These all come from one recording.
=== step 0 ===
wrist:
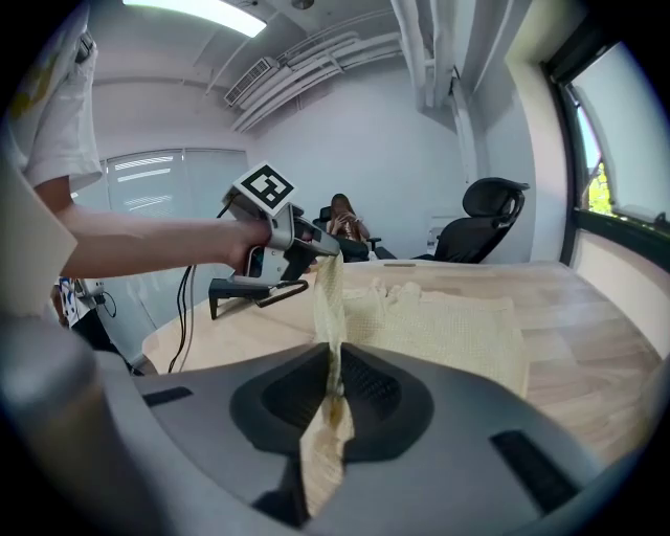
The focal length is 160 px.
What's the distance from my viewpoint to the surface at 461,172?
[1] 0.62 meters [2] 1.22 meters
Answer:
[2]
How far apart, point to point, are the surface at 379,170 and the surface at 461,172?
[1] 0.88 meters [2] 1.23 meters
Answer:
[1]
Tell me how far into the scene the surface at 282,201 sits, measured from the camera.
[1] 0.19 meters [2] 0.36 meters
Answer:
[1]
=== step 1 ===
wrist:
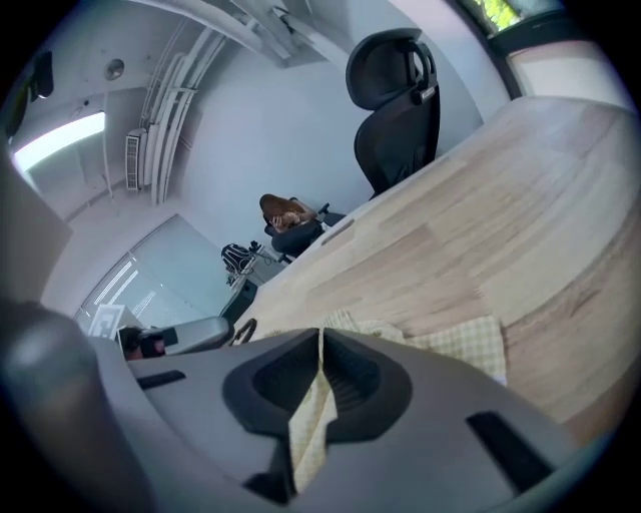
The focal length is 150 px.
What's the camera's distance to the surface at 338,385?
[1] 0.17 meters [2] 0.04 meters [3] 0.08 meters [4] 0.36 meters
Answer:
[3]
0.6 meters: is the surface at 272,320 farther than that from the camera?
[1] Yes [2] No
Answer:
[2]
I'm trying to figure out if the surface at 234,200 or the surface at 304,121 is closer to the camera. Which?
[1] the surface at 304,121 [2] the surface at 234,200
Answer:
[1]
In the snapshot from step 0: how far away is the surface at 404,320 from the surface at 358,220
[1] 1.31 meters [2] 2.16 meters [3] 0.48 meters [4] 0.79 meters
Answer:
[1]
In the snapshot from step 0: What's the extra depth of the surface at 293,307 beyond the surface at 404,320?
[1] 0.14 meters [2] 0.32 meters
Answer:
[1]
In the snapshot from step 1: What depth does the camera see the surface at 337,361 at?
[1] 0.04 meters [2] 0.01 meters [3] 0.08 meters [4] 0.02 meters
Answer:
[3]
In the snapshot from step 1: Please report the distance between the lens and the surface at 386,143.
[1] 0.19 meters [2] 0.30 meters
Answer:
[2]
